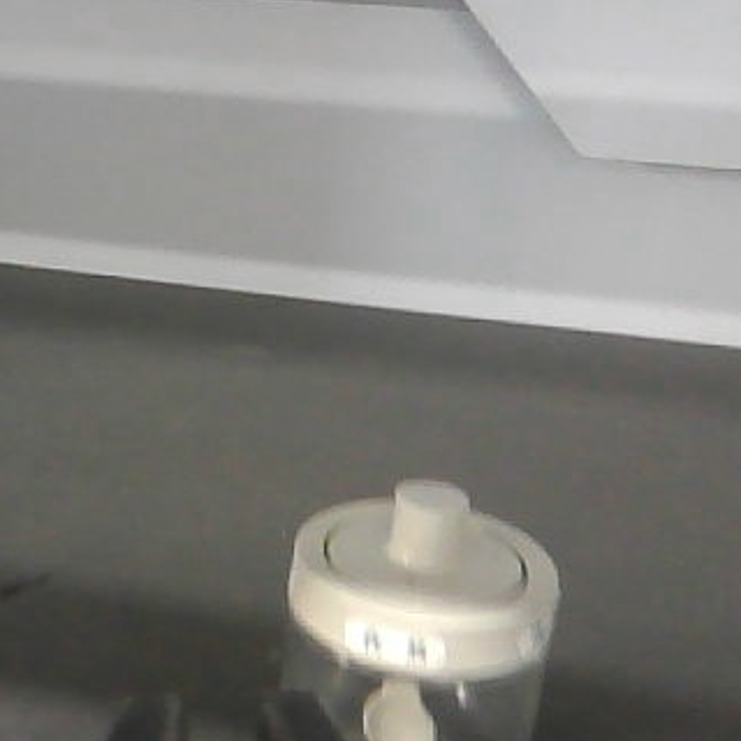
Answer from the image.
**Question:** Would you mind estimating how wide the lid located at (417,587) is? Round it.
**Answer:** 0.08 meters

